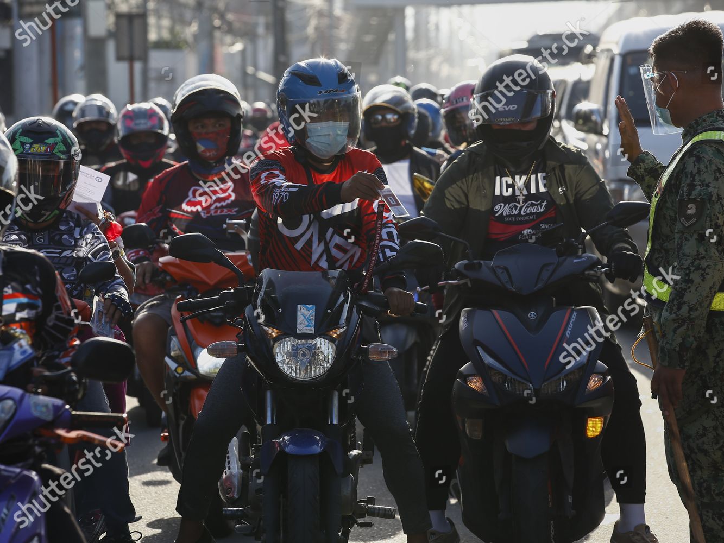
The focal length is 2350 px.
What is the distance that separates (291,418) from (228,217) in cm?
409

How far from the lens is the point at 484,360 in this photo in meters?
8.31

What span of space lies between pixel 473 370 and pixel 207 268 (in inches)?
101

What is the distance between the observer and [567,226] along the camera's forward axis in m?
9.86

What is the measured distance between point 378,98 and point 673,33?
8817 millimetres

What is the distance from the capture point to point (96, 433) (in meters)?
9.86

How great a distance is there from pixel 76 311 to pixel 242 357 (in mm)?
1293

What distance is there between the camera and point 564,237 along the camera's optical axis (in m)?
9.79

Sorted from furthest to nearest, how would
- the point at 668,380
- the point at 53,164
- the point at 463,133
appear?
the point at 463,133, the point at 53,164, the point at 668,380

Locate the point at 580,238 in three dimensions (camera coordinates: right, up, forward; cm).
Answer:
(87, 13, 936)

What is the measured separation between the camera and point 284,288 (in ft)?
25.9

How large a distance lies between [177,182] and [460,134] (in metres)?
6.18

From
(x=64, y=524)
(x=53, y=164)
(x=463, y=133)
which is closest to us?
(x=64, y=524)

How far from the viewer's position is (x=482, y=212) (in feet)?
32.1

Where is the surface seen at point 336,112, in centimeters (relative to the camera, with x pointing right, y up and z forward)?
(-10, 60, 888)

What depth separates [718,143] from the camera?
25.6 feet

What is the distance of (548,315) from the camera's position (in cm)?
847

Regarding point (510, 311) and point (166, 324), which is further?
point (166, 324)

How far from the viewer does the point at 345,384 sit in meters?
8.06

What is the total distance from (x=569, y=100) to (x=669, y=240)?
2623 centimetres

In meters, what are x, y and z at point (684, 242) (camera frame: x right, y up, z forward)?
(1.06, 0.10, 7.75)

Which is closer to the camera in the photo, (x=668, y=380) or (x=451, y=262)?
(x=668, y=380)

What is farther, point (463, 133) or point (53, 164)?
point (463, 133)
